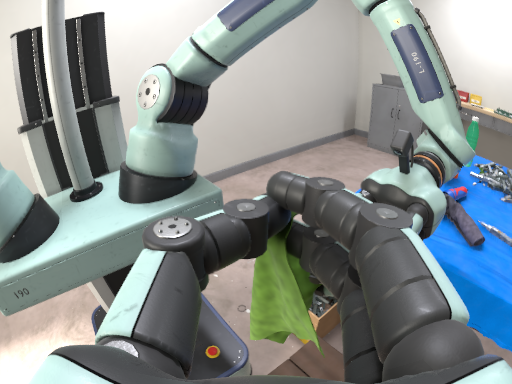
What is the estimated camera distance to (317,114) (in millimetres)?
3023

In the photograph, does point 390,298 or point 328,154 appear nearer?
point 390,298

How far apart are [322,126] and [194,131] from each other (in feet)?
6.06

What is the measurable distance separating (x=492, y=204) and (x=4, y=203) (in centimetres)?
119.1

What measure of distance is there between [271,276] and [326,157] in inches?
113.07

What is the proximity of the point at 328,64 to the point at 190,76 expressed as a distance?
301.2 cm

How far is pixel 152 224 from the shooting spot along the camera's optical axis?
10.0 centimetres

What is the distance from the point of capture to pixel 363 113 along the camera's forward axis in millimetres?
3510

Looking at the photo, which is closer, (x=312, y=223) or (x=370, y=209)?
(x=370, y=209)

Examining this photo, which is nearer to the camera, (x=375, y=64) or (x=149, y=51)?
(x=149, y=51)

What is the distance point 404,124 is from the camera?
2.65m

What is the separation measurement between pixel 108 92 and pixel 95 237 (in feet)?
1.26

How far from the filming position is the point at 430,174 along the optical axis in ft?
0.81

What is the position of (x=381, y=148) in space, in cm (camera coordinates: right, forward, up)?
(170.8, 303.7, 59.2)

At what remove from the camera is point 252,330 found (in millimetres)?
198

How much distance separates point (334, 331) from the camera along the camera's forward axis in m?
0.98

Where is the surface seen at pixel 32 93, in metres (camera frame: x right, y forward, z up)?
(-0.522, 0.376, 0.230)

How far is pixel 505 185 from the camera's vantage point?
619 mm

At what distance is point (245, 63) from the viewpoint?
2.11 m

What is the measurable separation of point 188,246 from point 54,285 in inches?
16.00

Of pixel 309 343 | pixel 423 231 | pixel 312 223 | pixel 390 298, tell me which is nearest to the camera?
pixel 390 298

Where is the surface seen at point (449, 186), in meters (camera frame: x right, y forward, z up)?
(0.631, 0.635, 0.018)

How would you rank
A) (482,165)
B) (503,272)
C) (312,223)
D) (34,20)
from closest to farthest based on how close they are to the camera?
(312,223) → (503,272) → (482,165) → (34,20)
